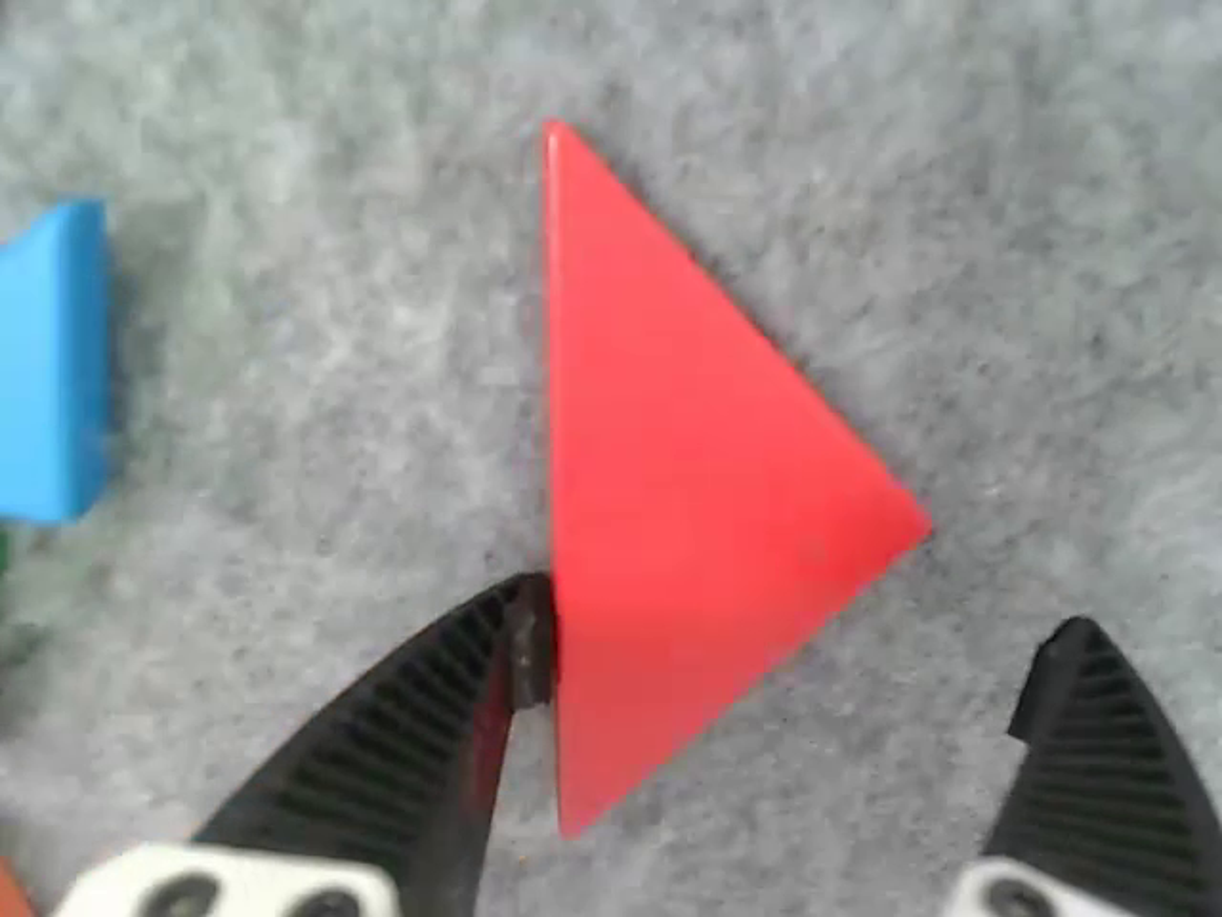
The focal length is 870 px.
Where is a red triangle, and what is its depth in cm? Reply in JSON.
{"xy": [722, 514], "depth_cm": 10.6}
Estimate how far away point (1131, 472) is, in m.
0.121
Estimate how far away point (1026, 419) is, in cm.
11.6
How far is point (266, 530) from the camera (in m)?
0.106
